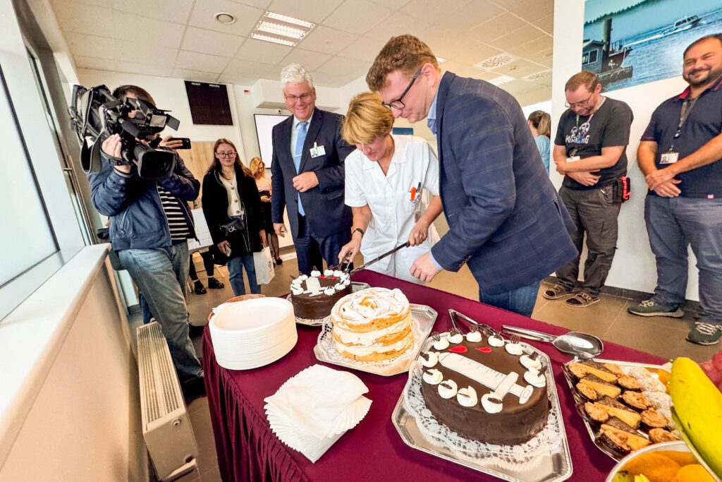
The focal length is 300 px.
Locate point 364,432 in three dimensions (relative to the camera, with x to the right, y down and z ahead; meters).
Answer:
(0.01, 0.39, 0.61)

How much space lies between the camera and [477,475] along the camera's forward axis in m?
0.51

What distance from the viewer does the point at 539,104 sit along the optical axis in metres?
8.75

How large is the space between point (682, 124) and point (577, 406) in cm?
270

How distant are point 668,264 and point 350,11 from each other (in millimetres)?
4094

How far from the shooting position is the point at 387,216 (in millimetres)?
1676

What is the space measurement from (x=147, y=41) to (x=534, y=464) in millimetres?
5306

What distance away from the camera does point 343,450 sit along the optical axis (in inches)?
22.4

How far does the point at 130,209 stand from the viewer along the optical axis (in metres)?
1.59

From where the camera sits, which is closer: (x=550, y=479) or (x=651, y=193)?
(x=550, y=479)

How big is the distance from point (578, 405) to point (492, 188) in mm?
597

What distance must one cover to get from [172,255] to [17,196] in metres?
0.69

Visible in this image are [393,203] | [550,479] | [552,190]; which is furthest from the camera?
[393,203]

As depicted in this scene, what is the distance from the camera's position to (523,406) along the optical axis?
0.52m

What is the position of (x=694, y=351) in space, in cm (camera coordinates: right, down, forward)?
(227, 75, 203)

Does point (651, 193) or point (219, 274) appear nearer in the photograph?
point (651, 193)

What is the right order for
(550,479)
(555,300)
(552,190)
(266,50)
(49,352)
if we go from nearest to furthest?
(550,479) → (49,352) → (552,190) → (555,300) → (266,50)

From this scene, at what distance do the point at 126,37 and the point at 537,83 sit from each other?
8.56 meters

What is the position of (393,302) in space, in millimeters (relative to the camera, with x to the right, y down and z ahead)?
(93, 177, 863)

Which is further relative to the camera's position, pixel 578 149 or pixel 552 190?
pixel 578 149

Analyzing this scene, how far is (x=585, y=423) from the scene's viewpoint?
1.83 feet

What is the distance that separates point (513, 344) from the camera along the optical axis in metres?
0.68

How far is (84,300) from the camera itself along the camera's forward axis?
1055 mm
